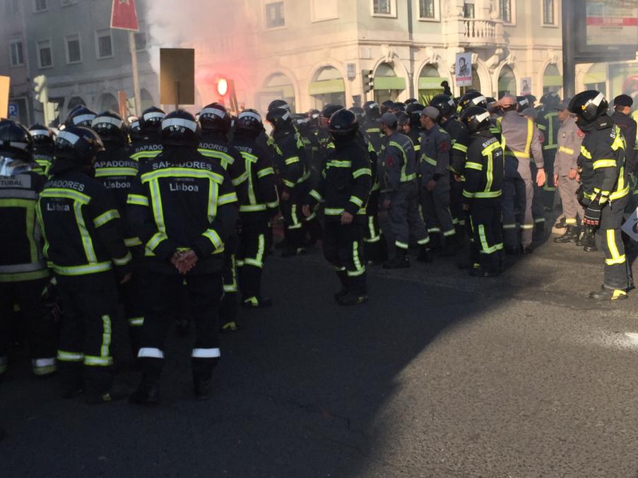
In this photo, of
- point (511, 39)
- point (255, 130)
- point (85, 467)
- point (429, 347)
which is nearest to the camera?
point (85, 467)

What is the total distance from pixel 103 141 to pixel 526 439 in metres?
3.83

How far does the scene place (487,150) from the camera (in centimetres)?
834

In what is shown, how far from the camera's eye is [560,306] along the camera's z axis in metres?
7.20

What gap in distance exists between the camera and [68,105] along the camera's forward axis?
139 feet

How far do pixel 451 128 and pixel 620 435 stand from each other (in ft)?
20.4

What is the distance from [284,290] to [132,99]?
1196 inches

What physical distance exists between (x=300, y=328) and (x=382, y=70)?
1108 inches

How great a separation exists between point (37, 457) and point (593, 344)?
376 centimetres

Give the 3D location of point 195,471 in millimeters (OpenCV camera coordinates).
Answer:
(-603, 1134, 4135)

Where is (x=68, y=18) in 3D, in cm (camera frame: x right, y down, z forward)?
(-1202, -1056, 4056)

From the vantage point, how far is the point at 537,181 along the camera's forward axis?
33.0 feet

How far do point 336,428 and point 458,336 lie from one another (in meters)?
2.02

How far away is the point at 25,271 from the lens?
572 cm

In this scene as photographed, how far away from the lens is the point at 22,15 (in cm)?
4202

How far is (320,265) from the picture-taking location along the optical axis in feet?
32.9

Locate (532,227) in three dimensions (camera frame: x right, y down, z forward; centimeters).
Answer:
(245, -13, 1003)

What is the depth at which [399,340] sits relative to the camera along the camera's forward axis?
6356 millimetres

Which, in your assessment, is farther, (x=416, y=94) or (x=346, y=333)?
(x=416, y=94)

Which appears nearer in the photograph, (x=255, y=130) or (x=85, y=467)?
(x=85, y=467)

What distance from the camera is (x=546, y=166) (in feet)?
40.1

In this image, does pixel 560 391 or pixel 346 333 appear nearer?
pixel 560 391

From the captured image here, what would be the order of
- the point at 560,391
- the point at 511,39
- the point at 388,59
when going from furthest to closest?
the point at 511,39 > the point at 388,59 > the point at 560,391
